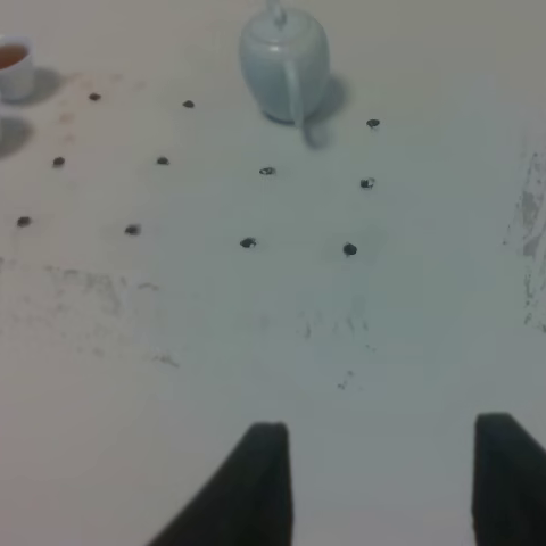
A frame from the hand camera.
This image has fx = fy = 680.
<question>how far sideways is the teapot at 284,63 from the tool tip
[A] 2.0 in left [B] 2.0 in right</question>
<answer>A</answer>
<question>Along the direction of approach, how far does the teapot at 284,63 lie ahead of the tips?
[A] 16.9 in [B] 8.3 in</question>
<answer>A</answer>
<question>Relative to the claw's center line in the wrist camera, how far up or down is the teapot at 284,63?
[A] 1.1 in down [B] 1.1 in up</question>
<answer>B</answer>
